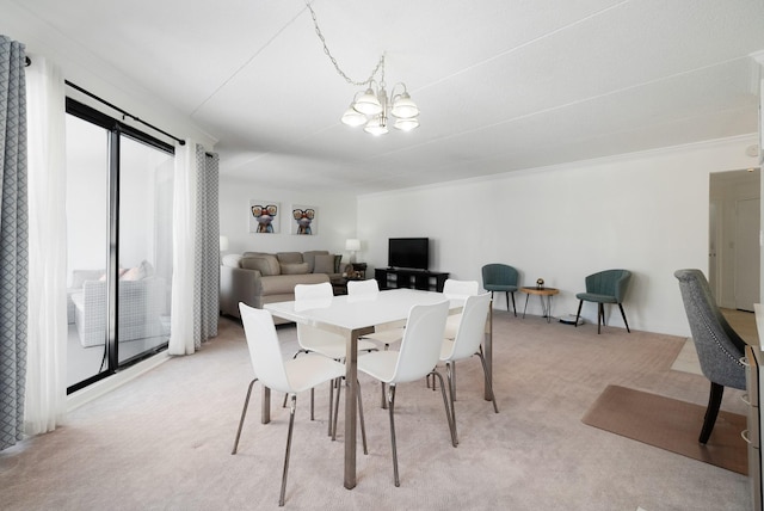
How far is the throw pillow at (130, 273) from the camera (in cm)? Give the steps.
Edges: (120, 277), (145, 274)
Real size ≈ 24.2 cm
Apparent size = √((145 − 120)² + (277 − 274)²) = 25 px
Focal length ≈ 350 px
Distance from the camera = focal length × real size / apparent size = 350 × 24.2 / 25 = 338.8 cm
